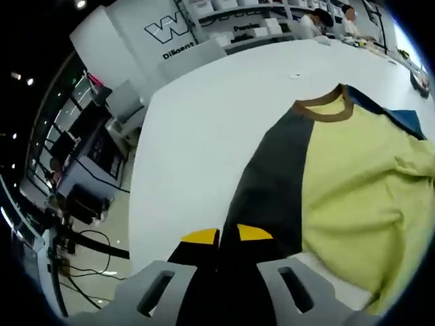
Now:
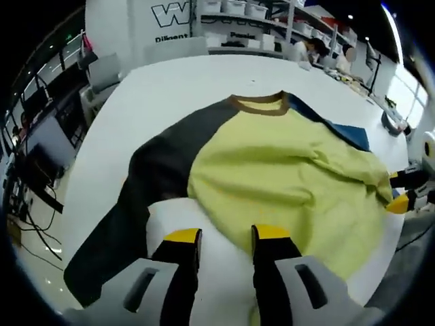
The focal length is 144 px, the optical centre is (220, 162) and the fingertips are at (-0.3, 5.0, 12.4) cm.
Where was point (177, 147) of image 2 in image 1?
[273, 189]
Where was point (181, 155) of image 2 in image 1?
[282, 201]
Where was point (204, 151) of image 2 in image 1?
[304, 189]
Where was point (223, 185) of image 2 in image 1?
[335, 228]
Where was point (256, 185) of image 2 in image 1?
[360, 217]
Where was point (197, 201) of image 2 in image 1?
[314, 252]
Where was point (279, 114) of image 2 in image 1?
[348, 116]
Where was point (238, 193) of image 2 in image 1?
[348, 234]
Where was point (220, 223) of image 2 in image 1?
[340, 271]
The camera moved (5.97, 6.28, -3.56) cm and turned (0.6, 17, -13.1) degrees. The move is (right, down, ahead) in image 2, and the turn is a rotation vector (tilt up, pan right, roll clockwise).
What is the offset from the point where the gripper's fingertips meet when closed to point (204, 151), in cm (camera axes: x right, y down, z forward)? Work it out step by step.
In image 1: (304, 189)
Lens distortion: too large to triangulate
Depth: about 19.0 cm
Right of the camera: about -2.2 cm
Down from the camera: about -1.6 cm
Offset = (right, down, depth) - fingertips = (-2.2, -1.6, 19.0) - (-0.3, 5.0, 12.4) = (-1.9, -6.6, 6.6) cm
Between the fingers? no
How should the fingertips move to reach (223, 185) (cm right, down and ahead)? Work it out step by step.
In image 1: (335, 228)
Lens distortion: too large to triangulate
Depth: about 15.9 cm
Right of the camera = (x - centre x) * depth / focal length = (223 - 220) * 15.9 / 144 = 0.3 cm
Down from the camera = (y - centre y) * depth / focal length = (185 - 162) * 15.9 / 144 = 2.5 cm
Offset = (right, down, depth) - fingertips = (0.3, 2.5, 15.9) - (-0.3, 5.0, 12.4) = (0.6, -2.5, 3.5) cm
Between the fingers? no
